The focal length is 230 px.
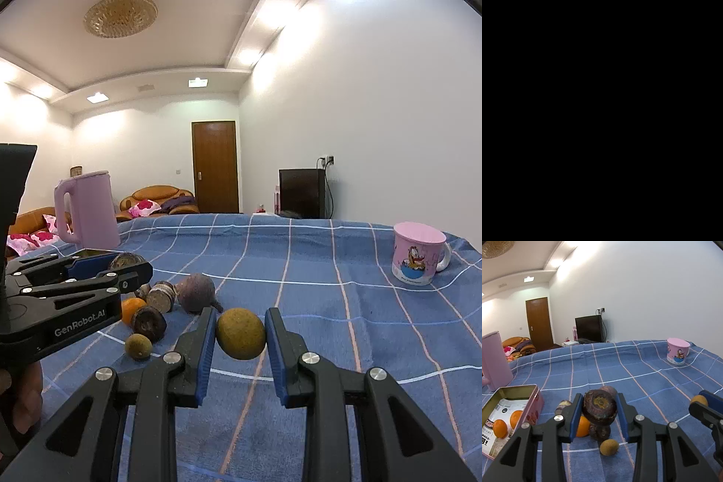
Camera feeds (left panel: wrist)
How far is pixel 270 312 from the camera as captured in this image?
111 millimetres

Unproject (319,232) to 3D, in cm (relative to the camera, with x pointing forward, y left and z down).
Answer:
(44.7, -16.1, -2.0)

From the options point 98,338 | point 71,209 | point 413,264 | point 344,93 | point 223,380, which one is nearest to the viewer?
point 223,380

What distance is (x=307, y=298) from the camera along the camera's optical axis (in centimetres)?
28.4

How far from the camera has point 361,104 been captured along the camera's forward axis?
1128mm

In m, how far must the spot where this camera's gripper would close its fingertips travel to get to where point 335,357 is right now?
0.117

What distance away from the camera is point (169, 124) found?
12.959 feet

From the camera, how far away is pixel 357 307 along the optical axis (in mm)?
243

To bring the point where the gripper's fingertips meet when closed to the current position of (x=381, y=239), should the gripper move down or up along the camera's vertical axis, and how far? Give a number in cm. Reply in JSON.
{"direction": "up", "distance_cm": 5.1}

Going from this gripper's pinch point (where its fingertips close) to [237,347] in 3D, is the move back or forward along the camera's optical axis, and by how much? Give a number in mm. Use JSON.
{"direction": "back", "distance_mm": 24}

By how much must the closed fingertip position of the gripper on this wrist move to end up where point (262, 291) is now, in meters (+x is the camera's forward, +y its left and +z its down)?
(0.184, -0.031, 0.026)

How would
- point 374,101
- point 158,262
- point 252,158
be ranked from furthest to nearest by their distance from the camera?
1. point 252,158
2. point 374,101
3. point 158,262

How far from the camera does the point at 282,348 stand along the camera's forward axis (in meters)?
0.082

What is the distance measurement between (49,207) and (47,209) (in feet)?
0.318

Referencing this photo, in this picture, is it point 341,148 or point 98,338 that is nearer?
point 98,338

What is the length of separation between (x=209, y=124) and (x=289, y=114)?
2.516 metres

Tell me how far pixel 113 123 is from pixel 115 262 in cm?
489.5

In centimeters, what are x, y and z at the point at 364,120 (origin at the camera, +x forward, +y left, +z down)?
(114.5, -78.5, -78.3)

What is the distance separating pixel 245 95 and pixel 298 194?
2.806 m

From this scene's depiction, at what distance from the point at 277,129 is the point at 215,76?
192.4 centimetres

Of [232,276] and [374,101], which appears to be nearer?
[232,276]

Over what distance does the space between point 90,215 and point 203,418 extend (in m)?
0.549

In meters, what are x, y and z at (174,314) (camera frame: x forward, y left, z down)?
(0.262, 0.082, 0.089)

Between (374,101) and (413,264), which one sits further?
(374,101)

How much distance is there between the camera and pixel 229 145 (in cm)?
436.8

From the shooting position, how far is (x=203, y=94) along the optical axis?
3.960 m

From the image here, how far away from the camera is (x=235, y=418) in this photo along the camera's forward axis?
0.125 m
